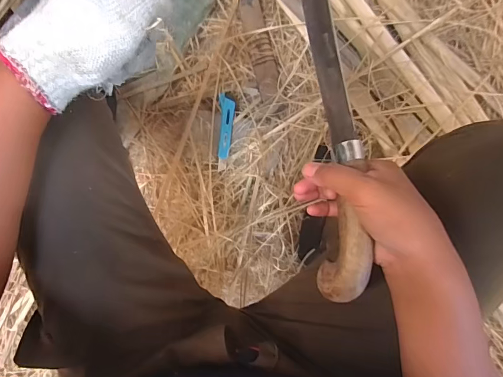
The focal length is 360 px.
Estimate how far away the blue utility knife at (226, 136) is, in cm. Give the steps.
Opposite edges: (225, 93), (225, 167)
True span across the view ≈ 15.6 cm
Apparent span = 167 - 93 = 74 px
Distance = focal length * true span / apparent span = 360 * 15.6 / 74 = 75.9 cm
